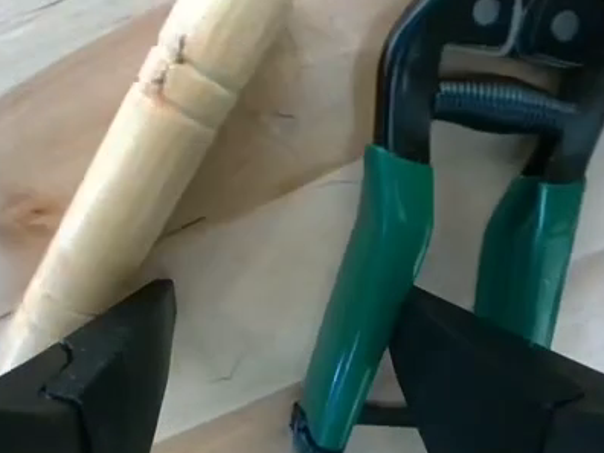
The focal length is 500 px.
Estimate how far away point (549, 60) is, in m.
0.08
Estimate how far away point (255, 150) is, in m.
0.09
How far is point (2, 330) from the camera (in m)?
0.11
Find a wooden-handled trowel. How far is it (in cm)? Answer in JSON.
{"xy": [142, 165], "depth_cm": 8.4}
